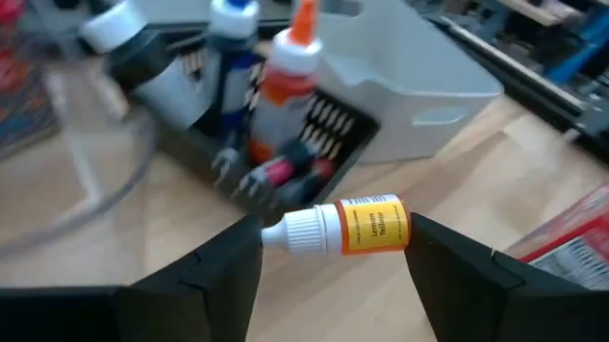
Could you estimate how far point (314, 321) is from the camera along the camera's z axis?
0.174m

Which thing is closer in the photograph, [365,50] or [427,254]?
[427,254]

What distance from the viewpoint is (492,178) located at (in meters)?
0.319

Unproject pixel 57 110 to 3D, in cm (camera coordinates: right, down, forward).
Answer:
(-16.5, -4.0, 20.7)

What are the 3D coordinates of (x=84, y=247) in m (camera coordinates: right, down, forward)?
(-0.119, 0.041, 0.166)

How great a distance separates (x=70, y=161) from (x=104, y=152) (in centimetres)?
2.0

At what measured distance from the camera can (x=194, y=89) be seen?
20.2 centimetres

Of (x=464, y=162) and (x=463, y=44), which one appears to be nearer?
(x=464, y=162)

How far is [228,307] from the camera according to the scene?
0.072m

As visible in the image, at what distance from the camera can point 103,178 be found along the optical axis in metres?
0.196

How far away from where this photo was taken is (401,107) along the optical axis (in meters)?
0.225

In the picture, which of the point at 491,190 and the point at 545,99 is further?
the point at 545,99

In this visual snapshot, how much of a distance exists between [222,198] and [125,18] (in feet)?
0.381

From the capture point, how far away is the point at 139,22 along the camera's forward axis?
6.69 inches

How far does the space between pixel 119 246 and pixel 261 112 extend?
0.385 ft

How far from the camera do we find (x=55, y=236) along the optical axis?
16.6cm

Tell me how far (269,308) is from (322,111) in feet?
0.484
